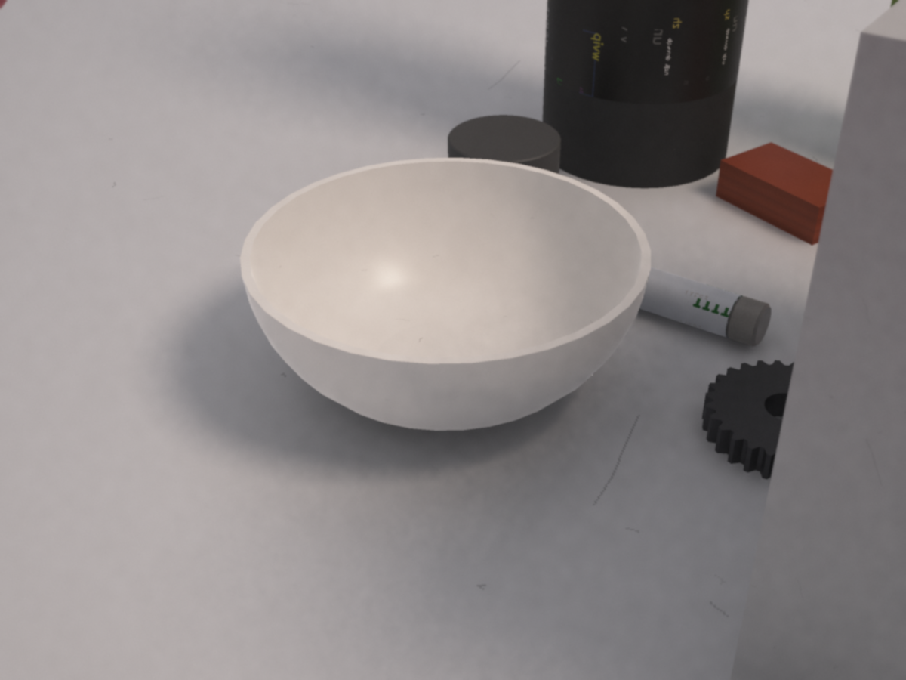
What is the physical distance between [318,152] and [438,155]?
0.057 m

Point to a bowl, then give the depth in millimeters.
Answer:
(445, 288), 423 millimeters

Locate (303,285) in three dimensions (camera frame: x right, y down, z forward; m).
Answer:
(-0.052, -0.019, 0.398)

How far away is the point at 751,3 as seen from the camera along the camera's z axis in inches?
28.41

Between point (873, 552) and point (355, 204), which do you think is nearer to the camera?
point (873, 552)

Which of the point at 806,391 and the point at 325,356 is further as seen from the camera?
the point at 325,356

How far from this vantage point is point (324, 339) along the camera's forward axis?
32.2 cm

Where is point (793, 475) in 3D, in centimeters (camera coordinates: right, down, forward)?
(6.9, 2.7, 22.9)

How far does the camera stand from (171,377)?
1.288ft

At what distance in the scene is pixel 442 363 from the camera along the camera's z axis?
313mm

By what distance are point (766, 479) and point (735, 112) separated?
0.284m

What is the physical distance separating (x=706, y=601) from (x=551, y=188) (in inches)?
6.49

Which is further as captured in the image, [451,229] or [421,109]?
[421,109]

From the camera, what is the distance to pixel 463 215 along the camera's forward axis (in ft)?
1.395

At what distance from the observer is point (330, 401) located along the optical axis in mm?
381

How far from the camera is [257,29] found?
0.686 m

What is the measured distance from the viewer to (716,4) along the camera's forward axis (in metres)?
0.469

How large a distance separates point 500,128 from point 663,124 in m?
0.076
